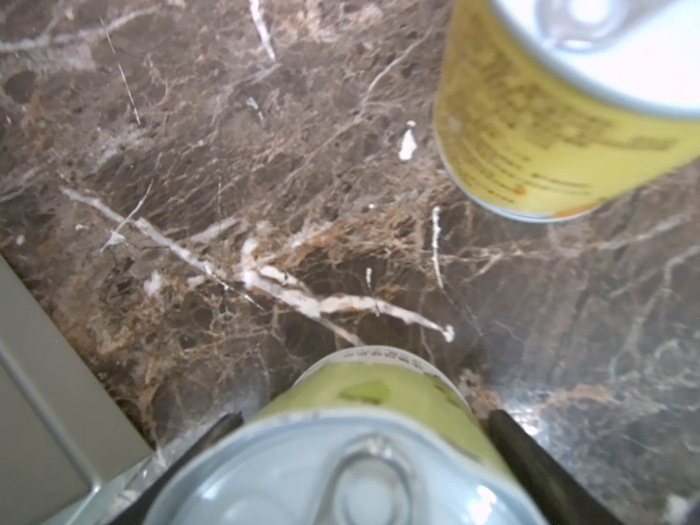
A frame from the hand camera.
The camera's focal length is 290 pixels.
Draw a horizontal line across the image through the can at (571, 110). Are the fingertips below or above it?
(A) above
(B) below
(B) below
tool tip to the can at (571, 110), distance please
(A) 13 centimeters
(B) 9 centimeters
(B) 9 centimeters
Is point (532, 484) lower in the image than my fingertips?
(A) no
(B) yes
(B) yes
